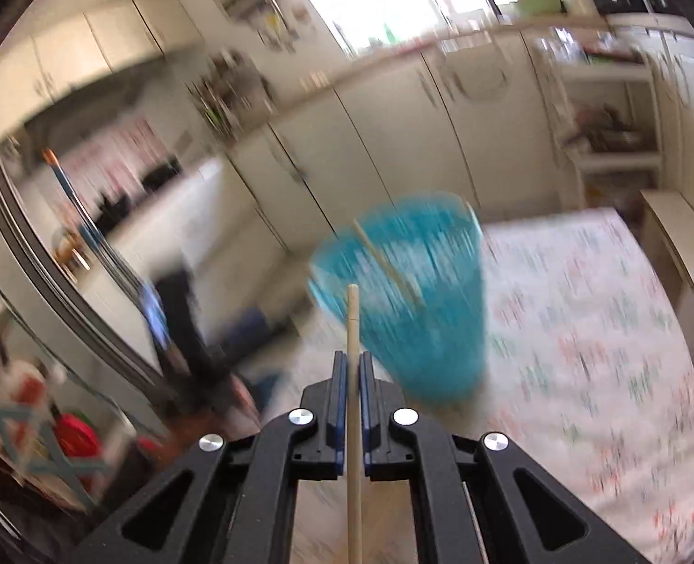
[request] What's the camera depth reading for point (x=443, y=305)? Report lengths in cm. Digits only.
[reply] 19.3
[request] Please tell me the depth of point (x=213, y=143) as seen from the camera. Report lengths in cm. Digits only.
[reply] 179.4
[request] How far does the camera sit from point (x=196, y=416)? Report lengths in cm. Digits only.
[reply] 20.0
[request] In the actual world, point (x=225, y=288) is how far from point (x=490, y=446)? Report lengths in cm. Digits only.
[reply] 145.3
[request] Can you estimate how far point (x=403, y=333) is from point (x=443, y=305)? Report lengths in cm. Digits only.
[reply] 3.6
[request] Point (x=403, y=333) vs point (x=331, y=423): is the first one farther from the camera?
[reply] Yes.
[request] Looking at this photo, is point (x=490, y=446) or point (x=225, y=288) farther from where the picture was taken?
[reply] point (x=225, y=288)
[request] Could you work out the distance between point (x=196, y=416) and point (x=213, y=143)? Report lengths in cm. Digits only.
[reply] 214.4
